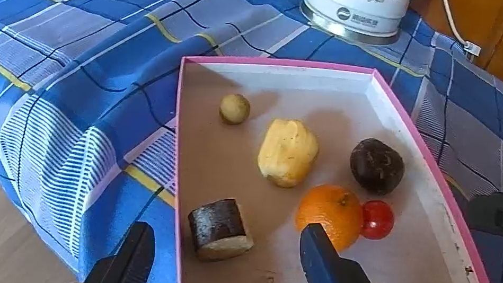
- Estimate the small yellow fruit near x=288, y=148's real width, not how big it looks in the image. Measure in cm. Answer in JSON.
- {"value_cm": 3.6}
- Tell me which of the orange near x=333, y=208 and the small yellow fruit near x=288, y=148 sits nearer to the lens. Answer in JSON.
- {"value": "orange"}
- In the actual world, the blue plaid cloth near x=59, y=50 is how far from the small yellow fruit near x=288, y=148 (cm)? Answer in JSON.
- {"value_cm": 26.8}
